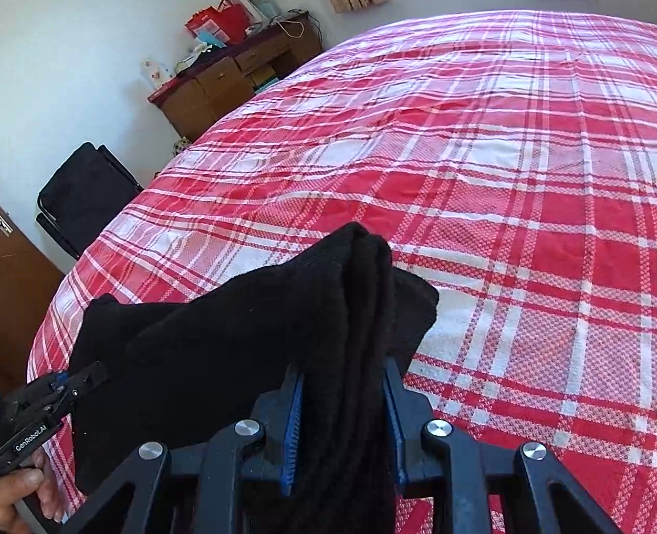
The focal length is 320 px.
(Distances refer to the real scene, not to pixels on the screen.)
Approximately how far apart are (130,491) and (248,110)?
26.66 inches

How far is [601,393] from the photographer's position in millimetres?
95

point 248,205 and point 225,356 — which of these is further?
point 248,205

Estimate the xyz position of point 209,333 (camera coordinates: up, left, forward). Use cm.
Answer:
(-3.2, 5.8, 14.8)

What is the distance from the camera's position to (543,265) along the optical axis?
15.1cm

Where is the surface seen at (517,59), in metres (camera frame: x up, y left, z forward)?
(0.323, -0.284, 0.355)

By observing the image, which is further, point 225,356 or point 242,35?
point 242,35

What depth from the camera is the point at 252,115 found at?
0.547 m

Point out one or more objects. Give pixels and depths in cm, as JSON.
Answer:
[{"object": "black chair", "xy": [83, 192], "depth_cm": 146.7}]

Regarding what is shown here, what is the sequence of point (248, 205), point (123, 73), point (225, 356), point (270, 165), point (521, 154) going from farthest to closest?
point (123, 73) → point (270, 165) → point (248, 205) → point (521, 154) → point (225, 356)

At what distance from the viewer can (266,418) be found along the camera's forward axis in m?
0.080

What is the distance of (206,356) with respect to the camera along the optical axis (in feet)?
0.483

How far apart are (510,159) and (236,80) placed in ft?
6.164

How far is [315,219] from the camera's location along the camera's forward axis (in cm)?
26.2

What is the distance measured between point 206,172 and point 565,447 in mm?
526

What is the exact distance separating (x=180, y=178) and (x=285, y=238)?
0.339 m

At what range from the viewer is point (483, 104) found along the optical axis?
0.290 metres

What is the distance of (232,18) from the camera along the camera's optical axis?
1759mm
